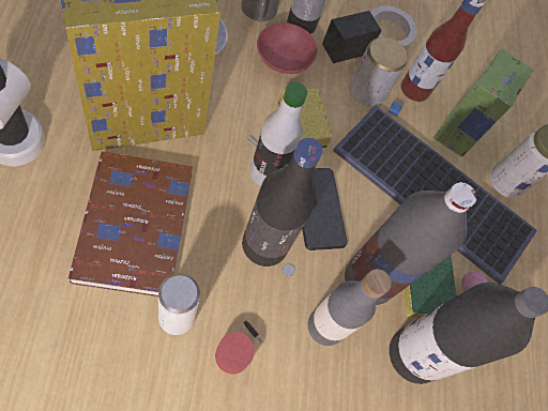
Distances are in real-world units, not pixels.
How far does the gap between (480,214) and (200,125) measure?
0.501 m

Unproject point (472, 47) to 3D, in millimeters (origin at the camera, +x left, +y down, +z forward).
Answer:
(-406, -323, 1178)

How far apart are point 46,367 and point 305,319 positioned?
0.379 meters

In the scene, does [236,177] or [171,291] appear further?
[236,177]

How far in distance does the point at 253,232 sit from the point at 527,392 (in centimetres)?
49.3

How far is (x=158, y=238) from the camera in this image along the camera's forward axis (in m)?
0.858

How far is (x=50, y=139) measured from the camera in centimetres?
92.0

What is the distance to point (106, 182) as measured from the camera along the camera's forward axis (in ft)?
2.889

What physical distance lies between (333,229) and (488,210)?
0.925 ft

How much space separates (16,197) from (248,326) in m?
0.411

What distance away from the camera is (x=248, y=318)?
85.6 cm

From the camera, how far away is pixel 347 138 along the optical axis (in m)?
1.010

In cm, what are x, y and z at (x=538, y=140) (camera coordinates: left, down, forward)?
(-41.9, -10.2, 91.4)

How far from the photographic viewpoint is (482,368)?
891 millimetres

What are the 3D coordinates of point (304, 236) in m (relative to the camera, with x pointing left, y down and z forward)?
(-0.049, 0.049, 0.923)

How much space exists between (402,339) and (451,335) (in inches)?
5.64

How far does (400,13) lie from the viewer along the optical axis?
1149mm

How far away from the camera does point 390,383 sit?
85.4 cm

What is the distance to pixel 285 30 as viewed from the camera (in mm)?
1081
